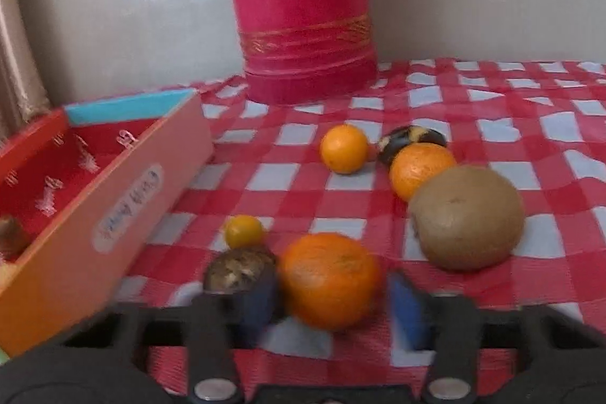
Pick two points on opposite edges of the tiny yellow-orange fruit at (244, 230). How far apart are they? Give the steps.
True span ≈ 2.4 cm
Opposite edges: (222, 234), (264, 227)
Span in the image = √((264 - 222)² + (234 - 227)²) = 43 px
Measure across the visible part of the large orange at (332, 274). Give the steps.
True span ≈ 4.0 cm
Opposite edges: (332, 233), (332, 331)
Span in the image = 331 - 233 = 98 px
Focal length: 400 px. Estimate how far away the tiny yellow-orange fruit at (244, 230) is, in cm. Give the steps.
Depth = focal length · true span / span in the image = 400 · 2.4 / 43 = 22.3 cm
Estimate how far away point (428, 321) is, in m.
0.088
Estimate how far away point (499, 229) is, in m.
0.169
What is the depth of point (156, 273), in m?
0.207
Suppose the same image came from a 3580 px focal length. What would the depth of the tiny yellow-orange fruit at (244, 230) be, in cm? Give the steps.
Depth = focal length · true span / span in the image = 3580 · 2.4 / 43 = 199.8 cm
